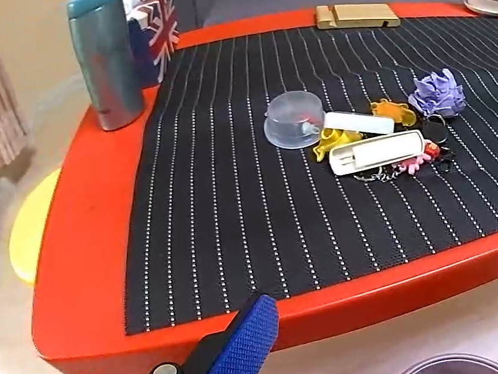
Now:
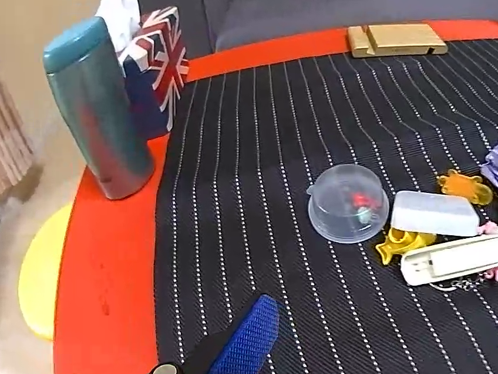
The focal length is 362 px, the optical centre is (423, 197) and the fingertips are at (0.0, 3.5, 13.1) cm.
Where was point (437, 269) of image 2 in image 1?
[359, 162]
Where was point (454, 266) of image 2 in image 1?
[372, 158]
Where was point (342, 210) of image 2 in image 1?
[289, 120]
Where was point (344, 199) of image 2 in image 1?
[291, 114]
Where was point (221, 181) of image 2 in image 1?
[198, 112]
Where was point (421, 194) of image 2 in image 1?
[354, 114]
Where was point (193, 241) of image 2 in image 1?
[171, 154]
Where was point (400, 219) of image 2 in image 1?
[330, 121]
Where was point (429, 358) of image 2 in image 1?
[346, 230]
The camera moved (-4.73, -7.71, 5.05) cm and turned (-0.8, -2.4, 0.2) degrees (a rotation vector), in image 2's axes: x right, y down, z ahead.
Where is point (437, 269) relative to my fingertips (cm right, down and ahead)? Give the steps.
In image 1: (359, 162)
Lens distortion: small
Corrected for the turn = (359, 162) rotated by (0.8, 2.4, -0.2) degrees = (374, 157)
Disparity in y = 157 − 269 = -112 px
Pixels from centre = 157 − 197 = -40 px
Depth = (focal length × move down − pixels from centre × move ahead) ÷ disparity = (362 × (-7.71) − (-40) × 5.05) ÷ (-112) = (-2791.02 − (-202)) ÷ (-112) = -2589.02 ÷ (-112) = 23.1 cm
Right of the camera = (x − centre x) × depth ÷ focal length = (437 − 423) × 23.1 ÷ 362 = 0.9 cm
Down from the camera = (y − centre y) × depth ÷ focal length = (269 − 197) × 23.1 ÷ 362 = 4.6 cm
Offset = (right, down, depth) − fingertips = (0.9, 4.6, 23.1) − (0.0, 3.5, 13.1) = (0.9, 1.1, 10.0) cm
Between the fingers? no
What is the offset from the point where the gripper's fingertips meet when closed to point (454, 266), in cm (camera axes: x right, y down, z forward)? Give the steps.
In image 1: (372, 158)
Lens distortion: small
Corrected for the turn = (372, 158) rotated by (0.8, 2.4, -0.2) degrees = (387, 153)
Disparity in y = 153 − 266 = -113 px
Pixels from centre = 153 − 197 = -44 px
Depth = (focal length × move down − pixels from centre × move ahead) ÷ disparity = (362 × (-7.71) − (-44) × 5.05) ÷ (-113) = (-2791.02 − (-222.2)) ÷ (-113) = -2568.82 ÷ (-113) = 22.7 cm
Right of the camera = (x − centre x) × depth ÷ focal length = (454 − 423) × 22.7 ÷ 362 = 1.9 cm
Down from the camera = (y − centre y) × depth ÷ focal length = (266 − 197) × 22.7 ÷ 362 = 4.3 cm
Offset = (right, down, depth) − fingertips = (1.9, 4.3, 22.7) − (0.0, 3.5, 13.1) = (1.9, 0.8, 9.6) cm
Between the fingers? no
